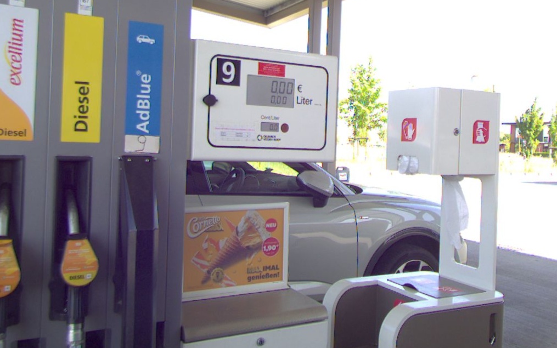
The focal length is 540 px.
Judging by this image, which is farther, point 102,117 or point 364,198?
point 364,198

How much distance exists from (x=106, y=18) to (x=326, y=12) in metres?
8.58

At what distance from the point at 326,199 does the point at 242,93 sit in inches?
76.7

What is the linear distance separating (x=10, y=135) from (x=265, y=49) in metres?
0.69

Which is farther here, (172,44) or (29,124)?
(172,44)

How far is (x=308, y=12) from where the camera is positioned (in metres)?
10.3

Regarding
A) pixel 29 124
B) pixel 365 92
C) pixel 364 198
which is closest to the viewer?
pixel 29 124

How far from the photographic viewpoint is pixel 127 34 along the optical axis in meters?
1.74

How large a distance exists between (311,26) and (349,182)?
738 cm

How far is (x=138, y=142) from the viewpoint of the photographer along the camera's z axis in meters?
1.49

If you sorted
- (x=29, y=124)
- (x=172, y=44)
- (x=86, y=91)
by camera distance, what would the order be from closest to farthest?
(x=29, y=124) < (x=86, y=91) < (x=172, y=44)

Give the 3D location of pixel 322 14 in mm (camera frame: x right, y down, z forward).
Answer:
(819, -2827, 9755)

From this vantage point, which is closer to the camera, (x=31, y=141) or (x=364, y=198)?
(x=31, y=141)

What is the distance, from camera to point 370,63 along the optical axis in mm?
33348

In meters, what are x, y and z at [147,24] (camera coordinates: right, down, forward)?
(-0.38, -0.42, 1.58)

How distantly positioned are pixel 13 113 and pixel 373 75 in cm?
3270

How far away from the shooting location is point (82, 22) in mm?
1513

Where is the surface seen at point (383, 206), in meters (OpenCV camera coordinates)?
(0.74, 0.21, 3.75)

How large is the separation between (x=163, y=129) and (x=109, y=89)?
0.17m

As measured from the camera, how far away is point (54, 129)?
133 cm

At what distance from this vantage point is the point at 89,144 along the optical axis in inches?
53.6

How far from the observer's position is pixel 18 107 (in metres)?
1.44

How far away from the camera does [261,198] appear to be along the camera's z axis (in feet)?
11.1
